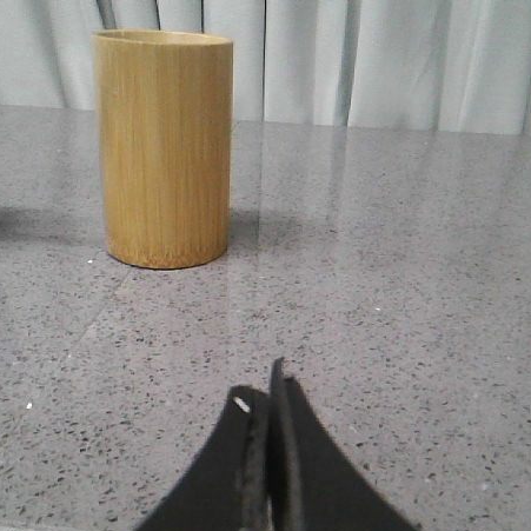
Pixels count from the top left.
Prompt: Provide the 3D position vector of the bamboo cylinder in the camera's frame, axes x forward, y left, z up, in centimeters.
Response: (30.8, 4.9, 9.9)

